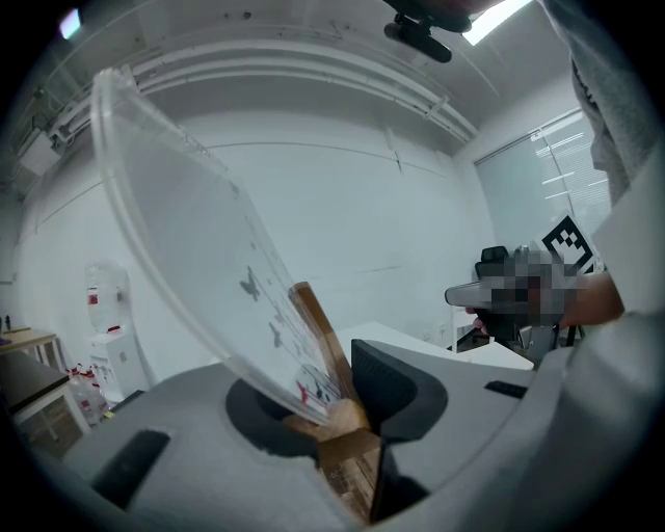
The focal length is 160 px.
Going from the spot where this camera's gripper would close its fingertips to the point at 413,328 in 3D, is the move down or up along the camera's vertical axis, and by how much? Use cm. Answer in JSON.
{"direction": "down", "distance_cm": 52.2}

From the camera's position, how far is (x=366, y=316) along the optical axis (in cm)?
112.9

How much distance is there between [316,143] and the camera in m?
1.156

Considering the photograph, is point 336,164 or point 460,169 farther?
point 460,169

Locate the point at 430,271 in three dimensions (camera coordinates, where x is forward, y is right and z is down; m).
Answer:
(1.391, 0.948, 0.068)

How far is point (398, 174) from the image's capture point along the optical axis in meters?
1.403

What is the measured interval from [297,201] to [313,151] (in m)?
0.509

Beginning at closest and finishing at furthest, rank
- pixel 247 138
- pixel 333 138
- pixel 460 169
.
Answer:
1. pixel 247 138
2. pixel 333 138
3. pixel 460 169

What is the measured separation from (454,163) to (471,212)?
2.830ft

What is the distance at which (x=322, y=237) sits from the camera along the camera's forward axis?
1088 millimetres

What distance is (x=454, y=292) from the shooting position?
0.595 ft

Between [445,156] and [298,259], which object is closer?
[298,259]

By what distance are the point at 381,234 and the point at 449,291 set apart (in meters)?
1.121

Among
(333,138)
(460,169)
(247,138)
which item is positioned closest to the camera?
(247,138)

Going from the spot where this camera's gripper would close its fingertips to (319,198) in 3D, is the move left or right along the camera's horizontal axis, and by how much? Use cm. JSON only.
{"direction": "left", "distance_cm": 11.3}

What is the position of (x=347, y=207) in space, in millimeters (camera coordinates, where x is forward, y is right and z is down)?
(1174, 108, -448)

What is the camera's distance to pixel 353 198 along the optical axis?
1200 millimetres

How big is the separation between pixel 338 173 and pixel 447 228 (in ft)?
4.497

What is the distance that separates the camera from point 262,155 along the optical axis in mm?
1006

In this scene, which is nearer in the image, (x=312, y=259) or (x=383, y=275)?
(x=312, y=259)

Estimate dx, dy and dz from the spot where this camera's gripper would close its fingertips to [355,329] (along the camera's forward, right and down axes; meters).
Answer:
(0.745, 0.119, 0.320)

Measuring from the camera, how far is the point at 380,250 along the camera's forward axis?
1.225 m

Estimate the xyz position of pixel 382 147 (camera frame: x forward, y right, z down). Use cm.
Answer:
(139.5, 52.2, -125.3)

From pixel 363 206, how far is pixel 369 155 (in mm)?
598

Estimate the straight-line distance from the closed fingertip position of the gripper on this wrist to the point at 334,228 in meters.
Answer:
1.062

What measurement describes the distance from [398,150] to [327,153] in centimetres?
90.0

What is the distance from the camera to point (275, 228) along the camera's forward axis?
99.5 centimetres
